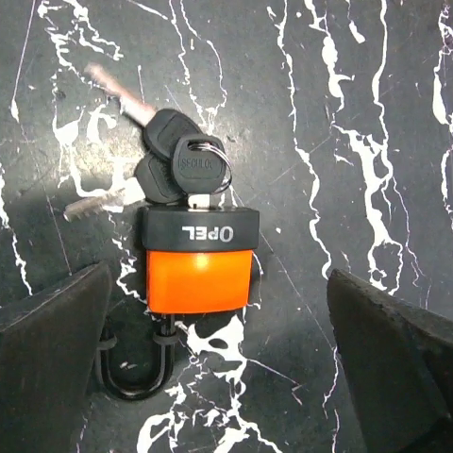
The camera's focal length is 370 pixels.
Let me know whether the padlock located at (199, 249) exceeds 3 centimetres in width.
Yes.

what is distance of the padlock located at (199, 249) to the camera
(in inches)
5.5 inches.

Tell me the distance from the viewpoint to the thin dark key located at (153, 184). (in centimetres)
15.5 centimetres.

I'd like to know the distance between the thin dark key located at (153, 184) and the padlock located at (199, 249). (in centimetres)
3.6 centimetres.

